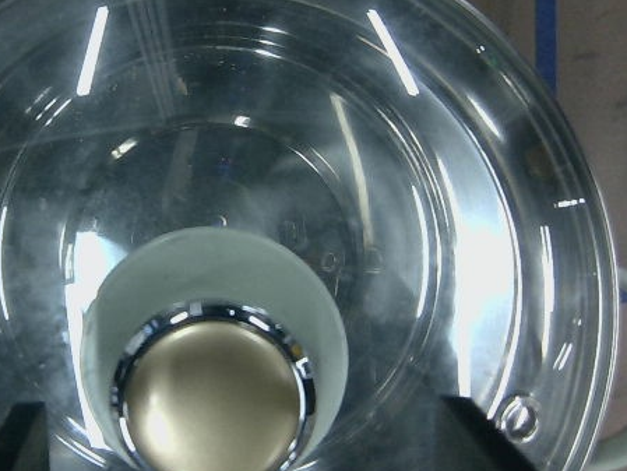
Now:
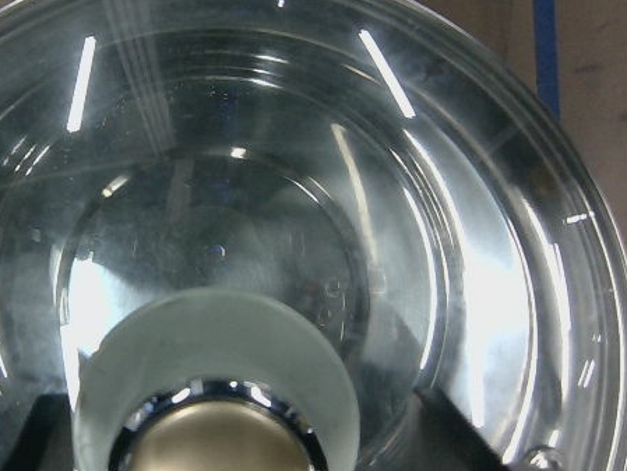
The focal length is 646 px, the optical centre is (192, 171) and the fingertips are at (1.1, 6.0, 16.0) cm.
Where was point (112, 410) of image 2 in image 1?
[115, 334]
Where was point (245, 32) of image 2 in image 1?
out of view
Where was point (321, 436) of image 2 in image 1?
[313, 368]
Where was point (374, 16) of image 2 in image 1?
out of view
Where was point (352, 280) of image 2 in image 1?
[349, 249]
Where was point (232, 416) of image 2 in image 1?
[229, 337]
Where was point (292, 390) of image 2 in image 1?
[287, 323]
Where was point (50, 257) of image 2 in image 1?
[57, 217]
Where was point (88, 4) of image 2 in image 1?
out of view
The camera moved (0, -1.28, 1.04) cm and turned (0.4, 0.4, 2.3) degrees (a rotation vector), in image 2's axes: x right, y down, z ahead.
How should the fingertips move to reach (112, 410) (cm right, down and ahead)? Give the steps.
In image 1: (115, 334)
Lens distortion: small
Without the rotation = (115, 334) rotated by (-0.4, -0.4, -2.3) degrees = (117, 342)
Disparity in y = 342 - 410 = -68 px
Pixels from centre = 342 - 171 = 171 px
Depth = (focal length * move down - pixels from centre * move ahead) / disparity = (646 * (-1.28) - 171 * 1.04) / (-68) = (-826.88 - 177.84) / (-68) = -1004.72 / (-68) = 14.8 cm
Right of the camera = (x - centre x) * depth / focal length = (112 - 192) * 14.8 / 646 = -1.8 cm
Down from the camera = (y - centre y) * depth / focal length = (410 - 171) * 14.8 / 646 = 5.5 cm
From the fingertips = (right, down, depth) - fingertips = (-1.8, 5.5, 14.8) - (1.1, 6.0, 16.0) = (-2.9, -0.5, -1.2) cm
Is that point where the fingertips would close? maybe
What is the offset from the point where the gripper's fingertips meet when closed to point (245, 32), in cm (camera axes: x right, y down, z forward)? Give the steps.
In image 1: out of view, so can't triangulate
Depth: about 19.7 cm
Right of the camera = (x - centre x) * depth / focal length = (245 - 192) * 19.7 / 646 = 1.6 cm
Down from the camera = (y - centre y) * depth / focal length = (32 - 171) * 19.7 / 646 = -4.2 cm
From the fingertips = (right, down, depth) - fingertips = (1.6, -4.2, 19.7) - (1.1, 6.0, 16.0) = (0.5, -10.2, 3.7) cm
Is that point where the fingertips would close? no
